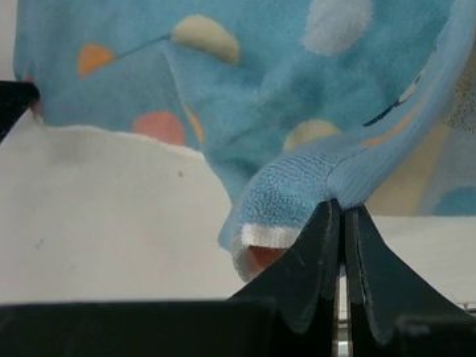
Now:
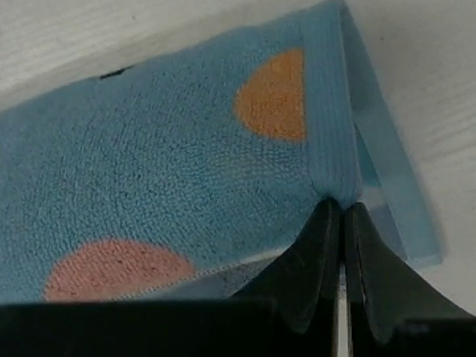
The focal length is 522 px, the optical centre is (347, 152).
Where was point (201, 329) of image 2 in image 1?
on the gripper
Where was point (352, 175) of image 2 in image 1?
moved
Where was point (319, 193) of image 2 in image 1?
moved
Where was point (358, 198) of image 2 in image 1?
on the gripper
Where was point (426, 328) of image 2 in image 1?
on the gripper
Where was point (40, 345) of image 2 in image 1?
on the gripper
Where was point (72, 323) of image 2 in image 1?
on the gripper
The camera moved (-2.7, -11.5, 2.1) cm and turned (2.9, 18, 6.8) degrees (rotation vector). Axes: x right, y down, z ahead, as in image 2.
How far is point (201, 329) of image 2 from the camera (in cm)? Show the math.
Match in image 1: it moves with the camera, so can't triangulate
Depth ≈ 3.3 cm
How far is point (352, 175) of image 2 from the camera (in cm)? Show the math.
Match in image 1: it moved, so can't triangulate
Depth ≈ 14.6 cm
